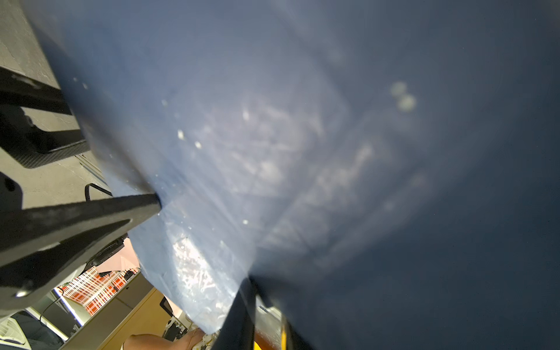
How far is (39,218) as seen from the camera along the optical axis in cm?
7.6

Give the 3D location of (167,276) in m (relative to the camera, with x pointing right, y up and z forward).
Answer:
(-0.080, -0.074, 0.154)

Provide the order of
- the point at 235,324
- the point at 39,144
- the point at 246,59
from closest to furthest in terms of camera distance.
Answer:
the point at 246,59 < the point at 235,324 < the point at 39,144

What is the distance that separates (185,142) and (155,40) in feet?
0.073

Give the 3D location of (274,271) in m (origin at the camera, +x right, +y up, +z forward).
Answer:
(0.002, -0.034, 0.074)

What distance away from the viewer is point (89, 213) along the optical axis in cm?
8.6

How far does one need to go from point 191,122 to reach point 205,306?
13.9 centimetres

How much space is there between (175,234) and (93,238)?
0.036m

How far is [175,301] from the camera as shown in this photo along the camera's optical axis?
0.174 m

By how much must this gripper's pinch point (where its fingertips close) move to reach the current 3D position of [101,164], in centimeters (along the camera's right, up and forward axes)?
(-10.8, 5.7, 3.0)

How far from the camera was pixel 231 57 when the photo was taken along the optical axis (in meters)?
0.041

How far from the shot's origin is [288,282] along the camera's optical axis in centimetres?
7.3

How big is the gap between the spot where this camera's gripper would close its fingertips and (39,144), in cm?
15.2

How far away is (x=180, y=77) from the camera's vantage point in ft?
0.149

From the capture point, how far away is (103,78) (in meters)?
0.058

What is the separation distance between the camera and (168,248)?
130 mm

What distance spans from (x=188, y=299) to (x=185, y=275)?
36 mm

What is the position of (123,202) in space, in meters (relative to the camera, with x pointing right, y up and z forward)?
(-0.072, -0.013, 0.097)

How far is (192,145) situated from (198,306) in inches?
5.52

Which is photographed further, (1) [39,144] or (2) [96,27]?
(1) [39,144]

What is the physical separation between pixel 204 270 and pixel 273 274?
0.177 feet

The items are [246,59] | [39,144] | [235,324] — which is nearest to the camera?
[246,59]

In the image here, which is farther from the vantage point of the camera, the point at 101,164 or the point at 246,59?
the point at 101,164

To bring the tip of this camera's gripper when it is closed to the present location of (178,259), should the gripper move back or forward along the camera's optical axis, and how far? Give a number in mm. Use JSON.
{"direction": "forward", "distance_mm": 32}

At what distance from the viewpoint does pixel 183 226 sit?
10.3cm

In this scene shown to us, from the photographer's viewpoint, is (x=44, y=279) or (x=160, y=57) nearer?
(x=160, y=57)
